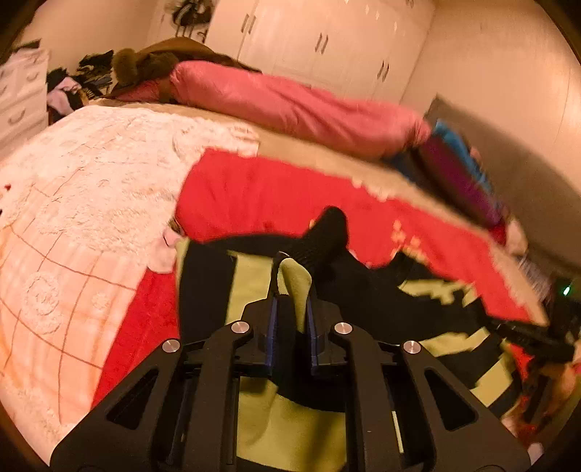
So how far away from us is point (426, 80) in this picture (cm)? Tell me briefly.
Seen from the camera, point (426, 80) lies at a depth of 181.8 centimeters.

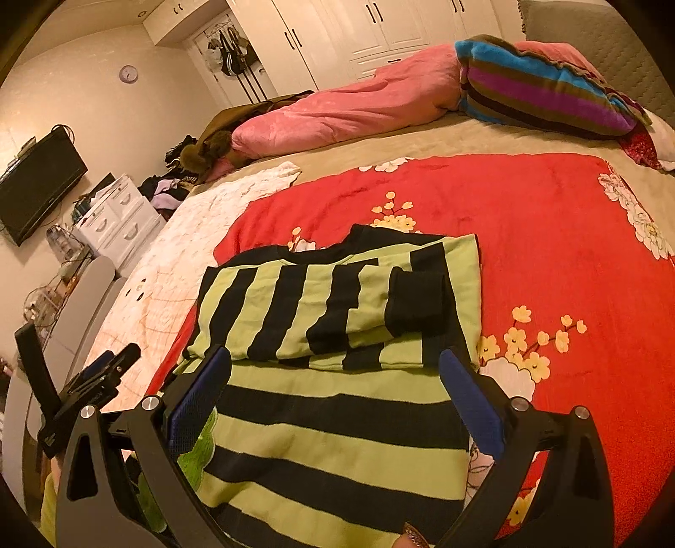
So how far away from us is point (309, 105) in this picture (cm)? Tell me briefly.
Seen from the camera, point (309, 105) lies at a depth of 77.1 centimeters.

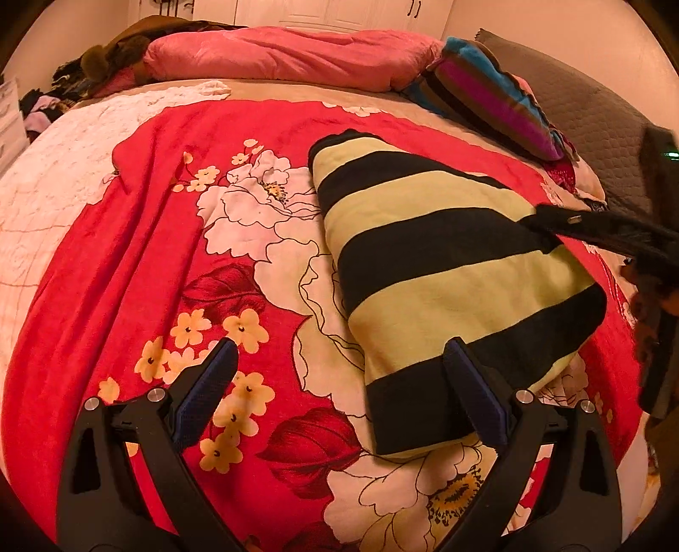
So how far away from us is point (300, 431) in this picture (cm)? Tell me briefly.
Seen from the camera, point (300, 431) lies at a depth of 12.3 centimeters.

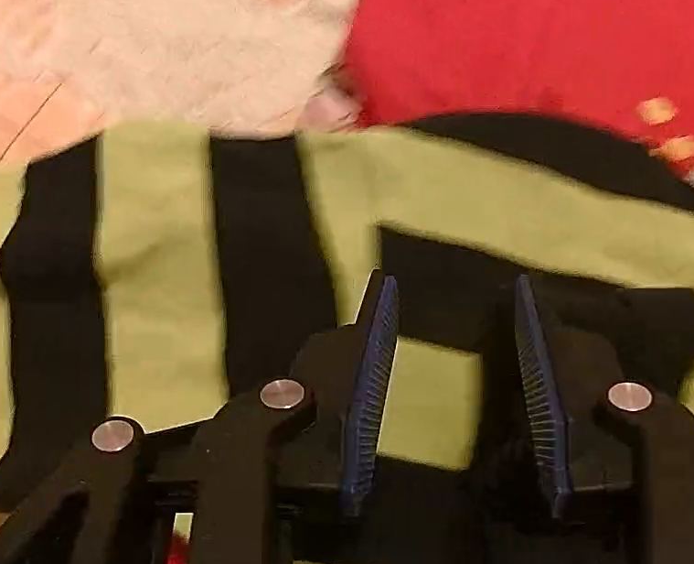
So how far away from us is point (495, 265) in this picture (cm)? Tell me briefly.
Seen from the camera, point (495, 265) lies at a depth of 20.9 centimeters.

